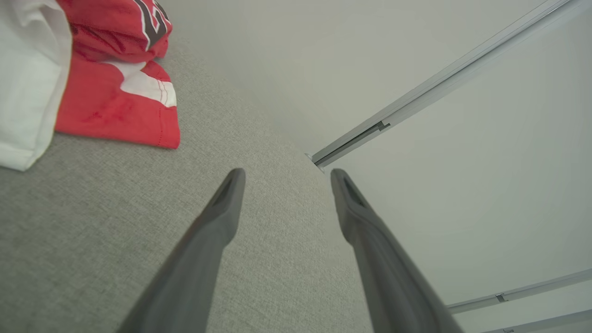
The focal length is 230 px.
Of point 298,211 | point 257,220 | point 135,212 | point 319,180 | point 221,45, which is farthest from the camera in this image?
point 221,45

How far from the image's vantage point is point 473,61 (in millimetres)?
566

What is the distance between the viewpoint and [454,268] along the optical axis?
3.148 feet

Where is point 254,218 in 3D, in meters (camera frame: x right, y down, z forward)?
(-0.044, 0.063, 0.245)

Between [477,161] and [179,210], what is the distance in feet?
2.77

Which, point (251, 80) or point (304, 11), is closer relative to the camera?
point (304, 11)

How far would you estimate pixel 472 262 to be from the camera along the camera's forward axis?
36.37 inches

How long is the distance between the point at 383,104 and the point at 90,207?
673 millimetres

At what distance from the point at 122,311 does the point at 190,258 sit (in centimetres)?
12.0

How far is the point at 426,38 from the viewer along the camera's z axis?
556mm

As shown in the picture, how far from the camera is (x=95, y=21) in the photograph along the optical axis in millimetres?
147

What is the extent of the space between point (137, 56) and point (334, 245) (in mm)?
325

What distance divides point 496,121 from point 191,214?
810 millimetres

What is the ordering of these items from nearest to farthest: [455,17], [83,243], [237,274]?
[83,243]
[237,274]
[455,17]

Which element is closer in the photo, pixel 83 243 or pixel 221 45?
pixel 83 243

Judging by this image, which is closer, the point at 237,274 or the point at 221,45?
the point at 237,274

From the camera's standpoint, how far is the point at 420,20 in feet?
1.76

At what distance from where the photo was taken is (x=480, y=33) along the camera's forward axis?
20.91 inches

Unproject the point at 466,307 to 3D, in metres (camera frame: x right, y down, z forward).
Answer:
(0.866, 0.748, 1.097)

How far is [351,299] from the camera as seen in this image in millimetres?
297

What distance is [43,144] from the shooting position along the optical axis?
138 mm

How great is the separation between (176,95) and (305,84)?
1.502 feet

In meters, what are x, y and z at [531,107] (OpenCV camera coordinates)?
(0.650, -0.144, 0.592)
